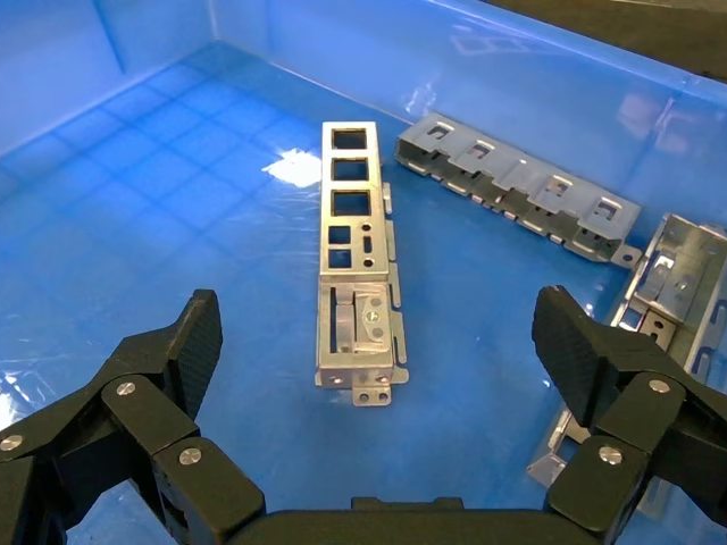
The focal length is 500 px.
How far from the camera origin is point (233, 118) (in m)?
0.276

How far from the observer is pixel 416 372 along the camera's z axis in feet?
0.627

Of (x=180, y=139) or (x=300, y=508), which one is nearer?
(x=300, y=508)

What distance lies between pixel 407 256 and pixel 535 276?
5.7 cm

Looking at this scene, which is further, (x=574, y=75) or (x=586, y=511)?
(x=574, y=75)

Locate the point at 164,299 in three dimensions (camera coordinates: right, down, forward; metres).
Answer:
(-0.084, 0.011, 0.205)

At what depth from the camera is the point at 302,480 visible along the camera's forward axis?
0.166 m

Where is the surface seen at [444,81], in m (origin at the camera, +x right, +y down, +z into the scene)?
(0.041, -0.097, 0.251)

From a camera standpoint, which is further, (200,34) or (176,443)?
(200,34)

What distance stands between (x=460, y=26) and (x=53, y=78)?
0.212 meters

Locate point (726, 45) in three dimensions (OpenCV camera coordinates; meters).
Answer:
(0.262, -0.164, 0.365)

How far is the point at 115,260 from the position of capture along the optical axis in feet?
0.706

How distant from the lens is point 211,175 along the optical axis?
248 mm

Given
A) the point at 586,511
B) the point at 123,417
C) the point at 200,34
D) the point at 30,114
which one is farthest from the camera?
the point at 200,34

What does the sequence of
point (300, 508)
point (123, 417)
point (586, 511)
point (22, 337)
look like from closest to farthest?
point (586, 511), point (123, 417), point (300, 508), point (22, 337)

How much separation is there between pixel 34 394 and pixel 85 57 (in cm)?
18.8

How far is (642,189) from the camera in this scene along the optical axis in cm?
22.3

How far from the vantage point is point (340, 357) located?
0.170 metres

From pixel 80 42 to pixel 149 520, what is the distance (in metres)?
0.244

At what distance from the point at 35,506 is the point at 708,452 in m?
0.124

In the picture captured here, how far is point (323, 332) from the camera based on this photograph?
0.578 feet

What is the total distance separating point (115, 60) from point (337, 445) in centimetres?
25.0

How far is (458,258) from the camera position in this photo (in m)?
0.225
